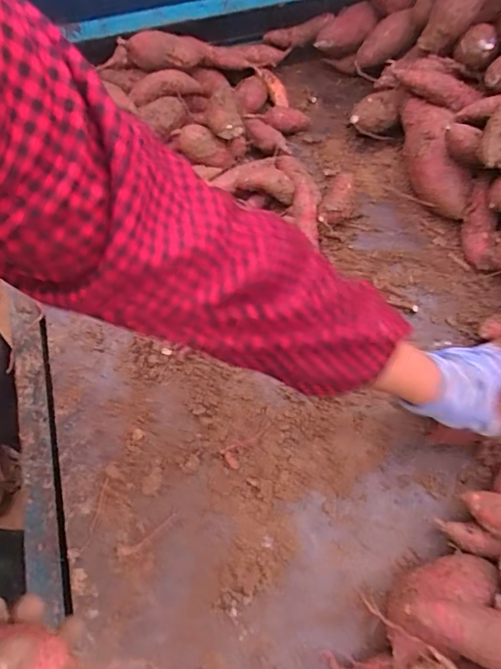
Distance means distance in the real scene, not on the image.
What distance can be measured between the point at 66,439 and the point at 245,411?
202 millimetres

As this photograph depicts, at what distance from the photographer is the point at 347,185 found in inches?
25.04

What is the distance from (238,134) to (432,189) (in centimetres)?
26.7

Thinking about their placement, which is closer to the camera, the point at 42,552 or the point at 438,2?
the point at 42,552

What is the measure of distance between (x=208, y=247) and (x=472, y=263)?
472mm

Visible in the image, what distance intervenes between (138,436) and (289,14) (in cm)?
66.0

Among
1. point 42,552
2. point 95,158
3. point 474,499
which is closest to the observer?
point 95,158

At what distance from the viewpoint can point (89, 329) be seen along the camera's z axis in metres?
0.603

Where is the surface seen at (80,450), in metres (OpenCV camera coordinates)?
(-0.188, 0.128, 0.534)

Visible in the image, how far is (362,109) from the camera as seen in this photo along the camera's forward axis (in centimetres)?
68.7

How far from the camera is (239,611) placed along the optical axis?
46.7cm

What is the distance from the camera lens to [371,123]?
68.2 cm

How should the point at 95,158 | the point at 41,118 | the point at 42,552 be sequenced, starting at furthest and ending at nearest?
the point at 42,552, the point at 95,158, the point at 41,118

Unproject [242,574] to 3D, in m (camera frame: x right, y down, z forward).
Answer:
(-0.008, 0.235, 0.476)

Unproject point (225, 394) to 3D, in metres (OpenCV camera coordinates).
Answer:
(-0.030, 0.070, 0.563)

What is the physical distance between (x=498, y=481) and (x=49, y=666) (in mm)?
421

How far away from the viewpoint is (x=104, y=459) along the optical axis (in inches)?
20.84

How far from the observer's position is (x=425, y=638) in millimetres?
395

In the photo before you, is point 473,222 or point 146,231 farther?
point 473,222

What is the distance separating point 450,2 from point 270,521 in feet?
2.215

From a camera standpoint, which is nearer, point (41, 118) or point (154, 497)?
point (41, 118)

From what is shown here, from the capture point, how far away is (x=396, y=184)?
68.7 cm

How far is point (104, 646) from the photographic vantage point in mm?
456
